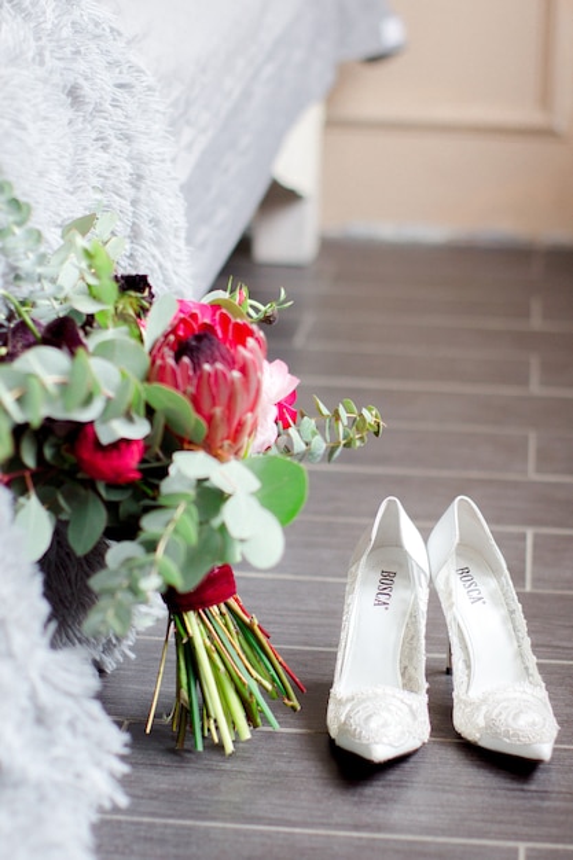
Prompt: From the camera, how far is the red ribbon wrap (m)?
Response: Estimated at 1.42 m.

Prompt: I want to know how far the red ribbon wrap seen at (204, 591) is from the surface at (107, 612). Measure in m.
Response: Around 0.17 m, point to point.

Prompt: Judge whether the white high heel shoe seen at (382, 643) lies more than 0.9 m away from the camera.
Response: Yes.

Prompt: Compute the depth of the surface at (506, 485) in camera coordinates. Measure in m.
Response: Roughly 2.03 m from the viewpoint.

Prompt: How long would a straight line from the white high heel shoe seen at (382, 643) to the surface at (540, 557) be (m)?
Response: It comes to 0.34 m.

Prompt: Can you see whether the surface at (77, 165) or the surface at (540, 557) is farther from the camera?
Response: The farther one is the surface at (540, 557).

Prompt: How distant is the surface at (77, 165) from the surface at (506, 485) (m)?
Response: Around 0.71 m, point to point.

